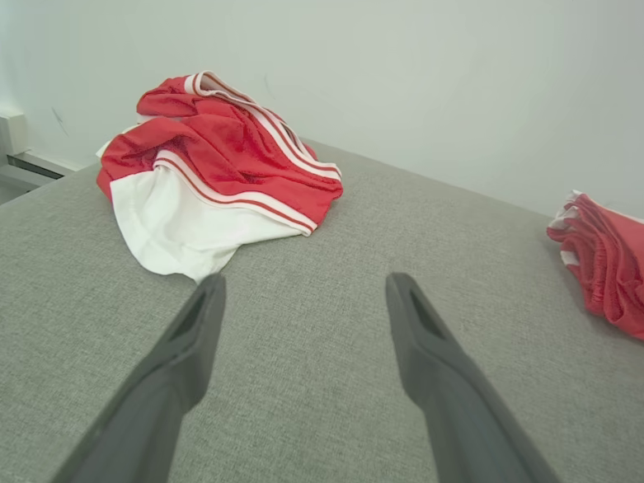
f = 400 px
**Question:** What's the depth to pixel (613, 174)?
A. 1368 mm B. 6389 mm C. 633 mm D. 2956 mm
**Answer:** C

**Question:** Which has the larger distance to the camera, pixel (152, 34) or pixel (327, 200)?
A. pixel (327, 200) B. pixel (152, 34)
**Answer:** B

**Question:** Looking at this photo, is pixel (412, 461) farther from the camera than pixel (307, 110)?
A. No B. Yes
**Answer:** A

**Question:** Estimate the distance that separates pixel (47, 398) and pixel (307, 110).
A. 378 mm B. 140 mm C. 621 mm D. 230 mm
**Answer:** C

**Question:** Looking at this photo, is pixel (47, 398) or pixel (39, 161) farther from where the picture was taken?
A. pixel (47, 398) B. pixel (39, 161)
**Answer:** B

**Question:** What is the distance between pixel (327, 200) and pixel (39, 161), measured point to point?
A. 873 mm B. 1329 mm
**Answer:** A

